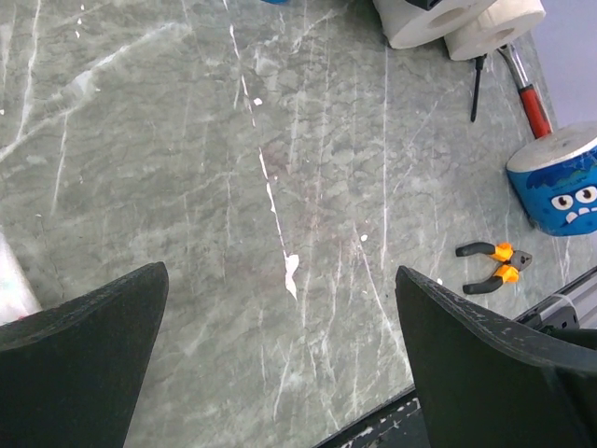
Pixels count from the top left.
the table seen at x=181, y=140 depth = 27 centimeters
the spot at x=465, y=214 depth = 45 centimeters
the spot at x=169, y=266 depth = 25 centimeters
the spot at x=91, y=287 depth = 22 centimeters
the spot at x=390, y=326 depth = 35 centimeters
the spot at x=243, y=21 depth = 32 centimeters
